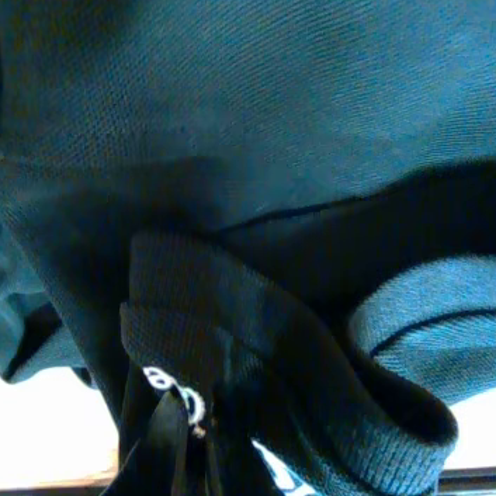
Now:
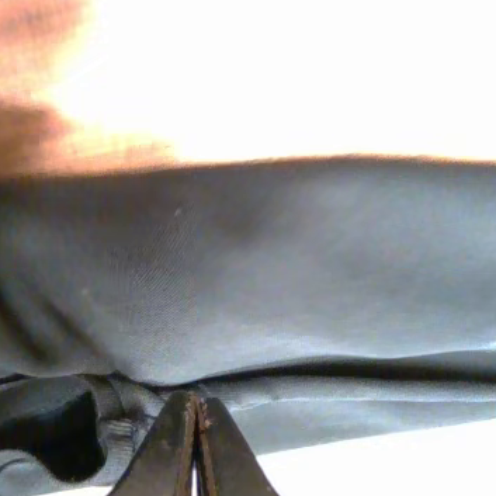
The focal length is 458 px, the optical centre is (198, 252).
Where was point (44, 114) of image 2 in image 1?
out of view
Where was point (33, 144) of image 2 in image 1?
out of view
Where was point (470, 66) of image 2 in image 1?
out of view
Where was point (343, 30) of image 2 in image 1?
out of view
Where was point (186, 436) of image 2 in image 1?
on the gripper
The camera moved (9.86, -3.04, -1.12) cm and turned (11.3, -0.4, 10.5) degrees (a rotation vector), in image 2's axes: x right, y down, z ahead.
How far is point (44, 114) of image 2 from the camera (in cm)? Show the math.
Match in image 1: out of view, so can't triangulate
Depth ≈ 13.2 cm
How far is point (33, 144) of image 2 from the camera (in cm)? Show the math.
Match in image 1: out of view, so can't triangulate
Depth ≈ 13.6 cm
